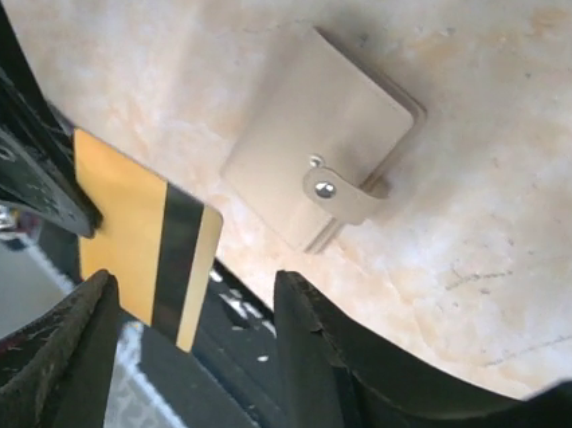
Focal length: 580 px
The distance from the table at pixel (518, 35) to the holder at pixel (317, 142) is 10.5 cm.
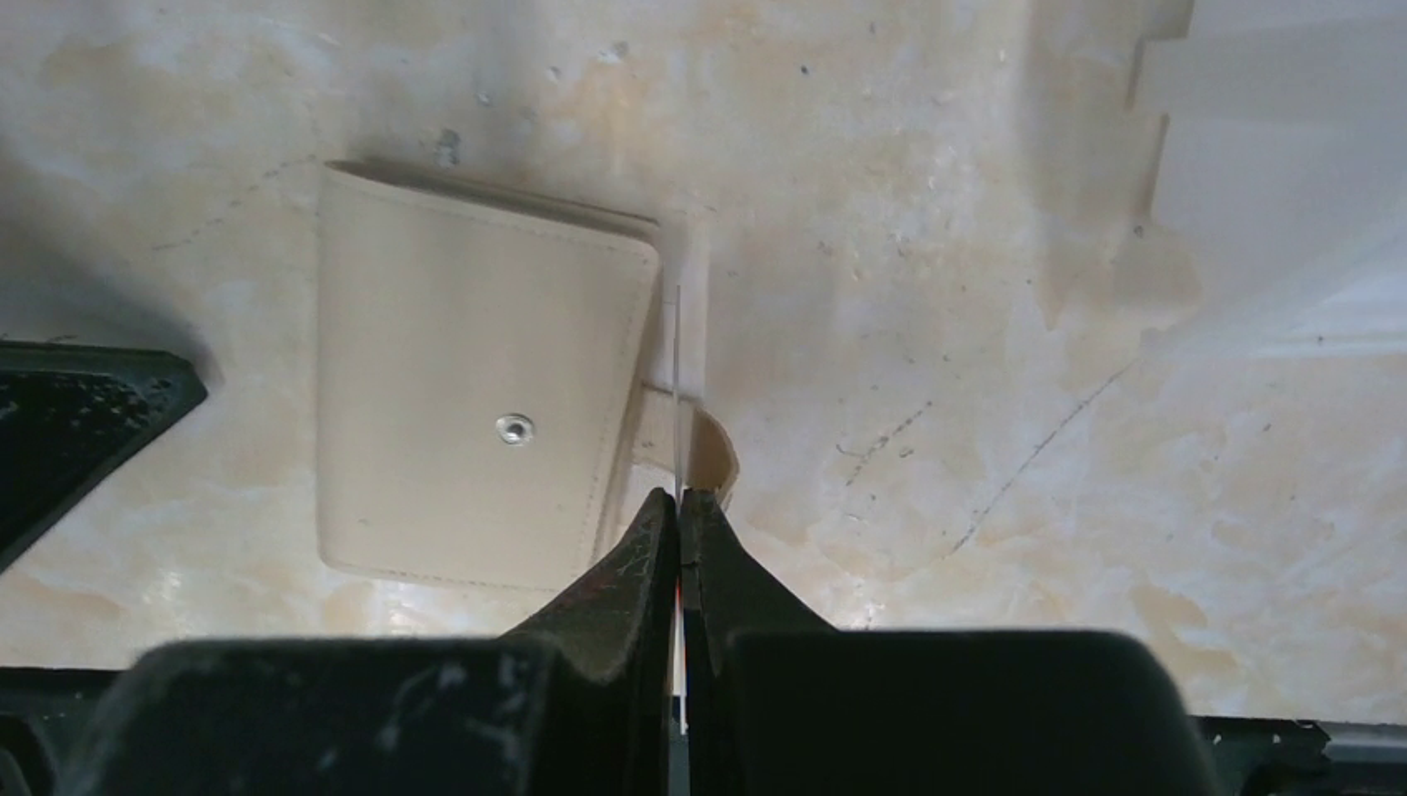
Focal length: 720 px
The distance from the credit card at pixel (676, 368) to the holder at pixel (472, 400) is 5.1 cm.
